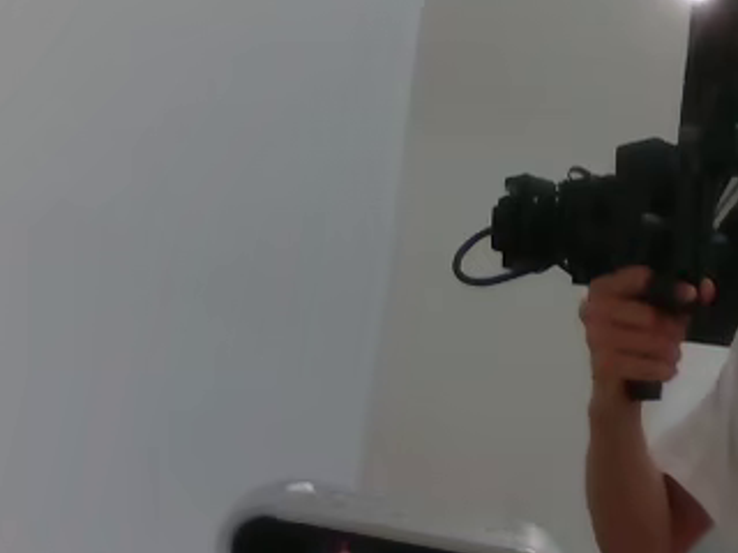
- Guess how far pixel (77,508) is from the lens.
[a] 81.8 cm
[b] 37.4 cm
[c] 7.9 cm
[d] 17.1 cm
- a
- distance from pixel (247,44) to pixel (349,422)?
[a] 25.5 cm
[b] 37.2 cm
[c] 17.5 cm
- a
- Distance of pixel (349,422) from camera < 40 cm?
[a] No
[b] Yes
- a
